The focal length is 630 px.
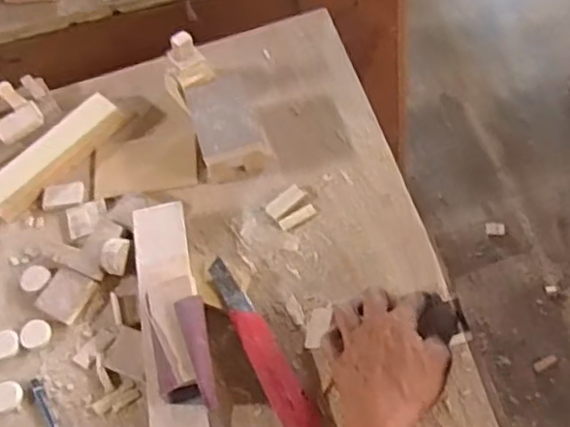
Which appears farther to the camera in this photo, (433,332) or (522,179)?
(522,179)

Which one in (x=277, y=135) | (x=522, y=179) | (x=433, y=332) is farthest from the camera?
(x=522, y=179)

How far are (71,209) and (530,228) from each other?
42.33 inches

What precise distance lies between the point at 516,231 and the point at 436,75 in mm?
479

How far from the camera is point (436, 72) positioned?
5.386 ft

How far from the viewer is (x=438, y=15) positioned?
175.5 cm

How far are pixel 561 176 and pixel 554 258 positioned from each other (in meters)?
0.272

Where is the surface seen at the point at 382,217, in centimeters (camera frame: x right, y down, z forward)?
(10.0, 0.4, 63.6)

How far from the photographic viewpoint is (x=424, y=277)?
606 millimetres

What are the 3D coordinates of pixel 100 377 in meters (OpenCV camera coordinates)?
(-0.167, 0.151, 0.591)

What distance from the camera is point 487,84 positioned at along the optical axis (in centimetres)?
161.8

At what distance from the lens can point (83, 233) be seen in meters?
0.668

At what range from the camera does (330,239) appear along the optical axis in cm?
63.2

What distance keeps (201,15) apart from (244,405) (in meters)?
0.576

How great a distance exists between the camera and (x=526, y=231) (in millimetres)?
1409

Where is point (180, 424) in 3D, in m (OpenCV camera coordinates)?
(-0.089, 0.184, 0.556)

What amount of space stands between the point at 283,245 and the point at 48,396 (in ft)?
0.846

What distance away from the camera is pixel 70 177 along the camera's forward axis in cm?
70.0

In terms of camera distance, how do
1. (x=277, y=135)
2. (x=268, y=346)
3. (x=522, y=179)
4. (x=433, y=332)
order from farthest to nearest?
1. (x=522, y=179)
2. (x=277, y=135)
3. (x=268, y=346)
4. (x=433, y=332)

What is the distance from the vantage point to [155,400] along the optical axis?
1.858ft

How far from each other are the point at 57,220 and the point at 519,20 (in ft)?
4.772

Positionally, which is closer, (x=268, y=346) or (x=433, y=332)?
(x=433, y=332)
